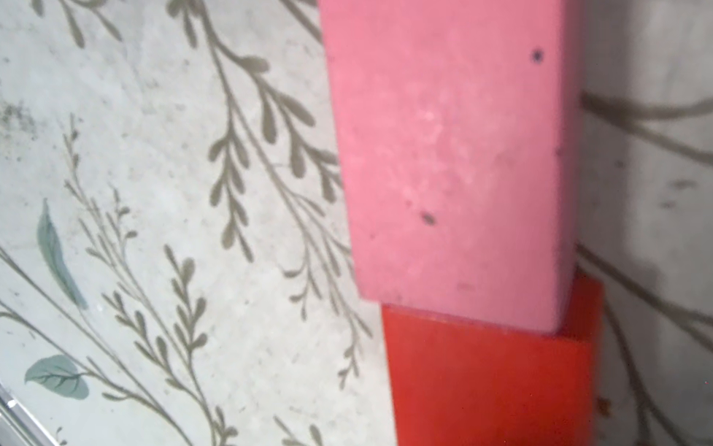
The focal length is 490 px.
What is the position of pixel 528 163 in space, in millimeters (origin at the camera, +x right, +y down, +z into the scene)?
(19, -6, 51)

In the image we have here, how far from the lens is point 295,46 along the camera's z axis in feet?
0.26

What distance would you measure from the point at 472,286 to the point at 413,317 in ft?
0.04

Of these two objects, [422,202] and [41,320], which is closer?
[422,202]

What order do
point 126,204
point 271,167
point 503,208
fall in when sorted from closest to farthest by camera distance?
point 503,208
point 271,167
point 126,204

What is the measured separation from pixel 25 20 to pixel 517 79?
0.10 meters

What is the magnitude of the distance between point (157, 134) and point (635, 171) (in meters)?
0.09

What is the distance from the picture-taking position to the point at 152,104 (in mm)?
100

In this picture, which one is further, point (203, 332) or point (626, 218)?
point (203, 332)

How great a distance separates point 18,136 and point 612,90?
0.13 meters

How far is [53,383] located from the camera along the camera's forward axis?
17.0cm

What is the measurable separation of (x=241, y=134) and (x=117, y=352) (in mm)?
80

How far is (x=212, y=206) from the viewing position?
103 millimetres

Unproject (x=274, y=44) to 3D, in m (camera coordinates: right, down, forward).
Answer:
(-0.012, -0.027, 0.080)

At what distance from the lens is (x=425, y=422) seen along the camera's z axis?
0.243 ft

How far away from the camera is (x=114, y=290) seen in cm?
13.2

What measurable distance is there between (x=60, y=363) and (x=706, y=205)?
0.17 meters

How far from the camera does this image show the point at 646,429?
0.07m

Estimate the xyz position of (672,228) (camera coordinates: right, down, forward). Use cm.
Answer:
(4.2, 0.1, 5.8)

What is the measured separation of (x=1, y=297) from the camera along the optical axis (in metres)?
0.16

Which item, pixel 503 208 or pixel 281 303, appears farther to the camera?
pixel 281 303

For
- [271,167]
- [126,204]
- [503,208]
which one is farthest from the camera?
[126,204]

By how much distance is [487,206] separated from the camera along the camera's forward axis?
5.5 centimetres
